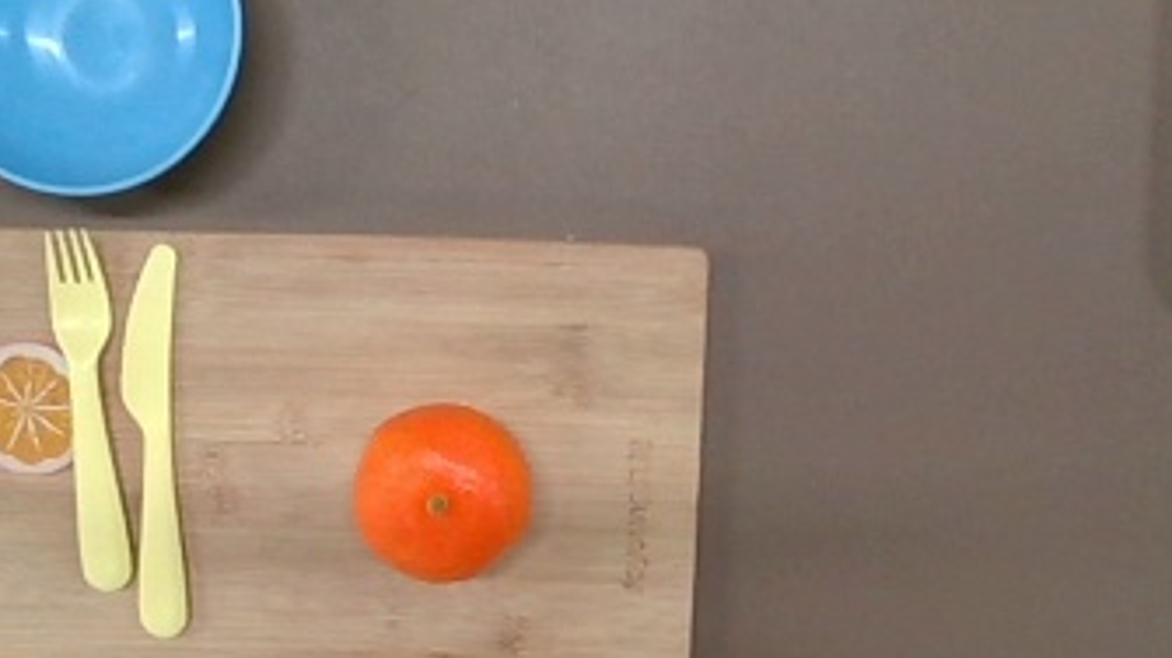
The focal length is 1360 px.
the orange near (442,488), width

The orange near (442,488): about 2.8 inches.

